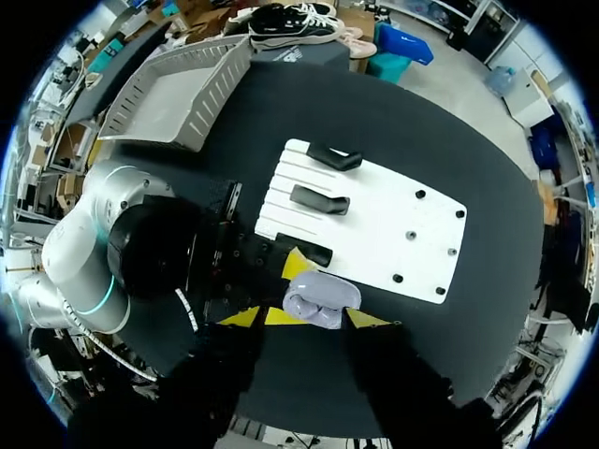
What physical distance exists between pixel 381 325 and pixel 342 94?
326 mm

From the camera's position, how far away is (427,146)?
0.814ft

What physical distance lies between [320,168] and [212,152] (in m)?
0.174

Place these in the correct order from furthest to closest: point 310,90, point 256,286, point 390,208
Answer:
point 310,90 > point 390,208 > point 256,286

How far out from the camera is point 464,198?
24.1 centimetres

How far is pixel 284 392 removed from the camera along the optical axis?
10.02 inches

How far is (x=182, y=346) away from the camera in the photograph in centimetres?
27.0

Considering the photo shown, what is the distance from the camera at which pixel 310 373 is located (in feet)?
0.831

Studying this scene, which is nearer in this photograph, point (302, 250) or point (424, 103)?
point (302, 250)

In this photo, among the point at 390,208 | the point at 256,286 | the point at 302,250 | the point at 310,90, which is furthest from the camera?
the point at 310,90

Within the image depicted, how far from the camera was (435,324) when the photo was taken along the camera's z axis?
24.0cm

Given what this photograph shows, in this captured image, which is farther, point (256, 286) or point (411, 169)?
point (411, 169)

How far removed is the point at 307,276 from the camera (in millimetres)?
125

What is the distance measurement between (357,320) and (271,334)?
0.197 meters

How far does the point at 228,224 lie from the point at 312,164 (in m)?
0.152

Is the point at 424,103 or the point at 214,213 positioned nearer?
the point at 214,213

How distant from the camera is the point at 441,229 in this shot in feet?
0.778

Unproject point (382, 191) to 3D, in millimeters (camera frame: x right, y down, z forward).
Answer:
(105, -58, 245)

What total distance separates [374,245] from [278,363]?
0.227m

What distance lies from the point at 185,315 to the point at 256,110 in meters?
0.361

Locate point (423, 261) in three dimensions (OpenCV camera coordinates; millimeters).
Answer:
(168, 37, 238)

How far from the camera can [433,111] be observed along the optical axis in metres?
0.249

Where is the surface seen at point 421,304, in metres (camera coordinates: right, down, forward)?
(0.176, 0.104, 0.243)
